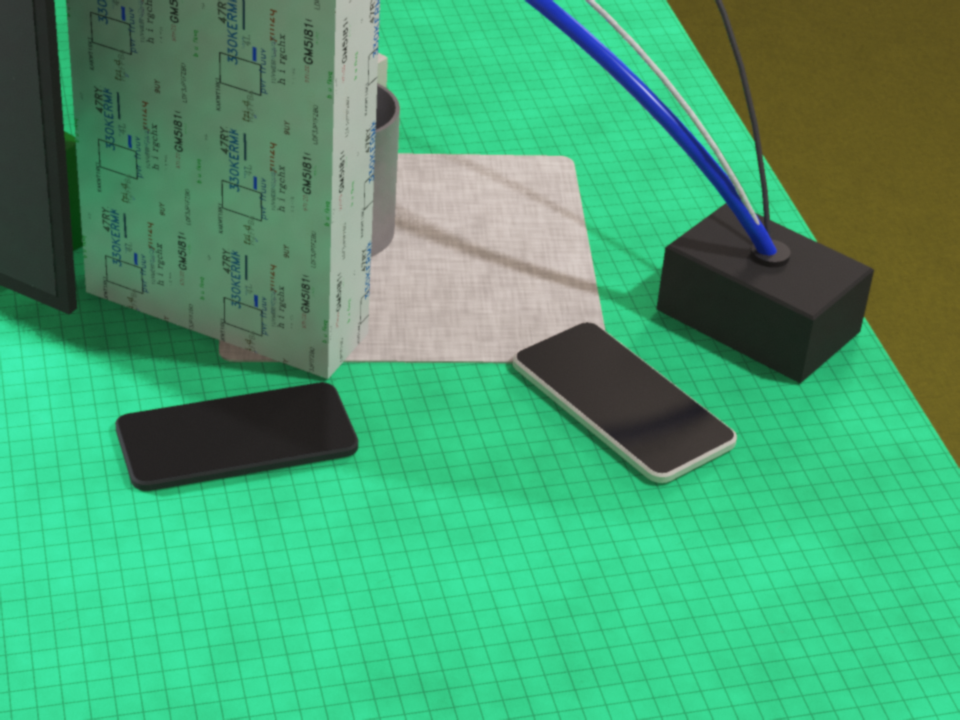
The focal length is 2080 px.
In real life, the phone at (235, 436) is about 0.5 ft long.
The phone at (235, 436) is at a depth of 4.4 ft.
